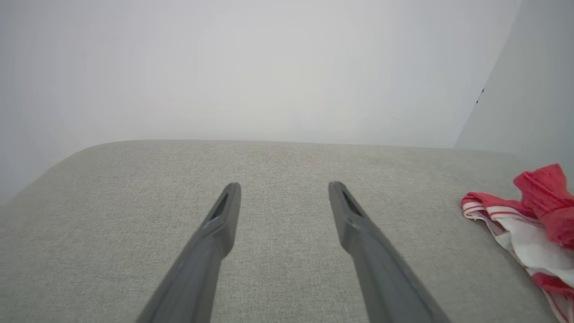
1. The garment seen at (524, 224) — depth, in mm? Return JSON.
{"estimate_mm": 241}
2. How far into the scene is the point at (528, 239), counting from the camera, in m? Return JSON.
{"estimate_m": 0.233}
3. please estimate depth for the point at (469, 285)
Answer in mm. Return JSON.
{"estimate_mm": 210}
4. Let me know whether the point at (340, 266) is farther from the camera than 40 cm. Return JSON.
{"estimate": false}
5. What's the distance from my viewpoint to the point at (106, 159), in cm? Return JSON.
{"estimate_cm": 38.0}
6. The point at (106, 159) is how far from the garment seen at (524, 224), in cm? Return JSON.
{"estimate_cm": 60.9}
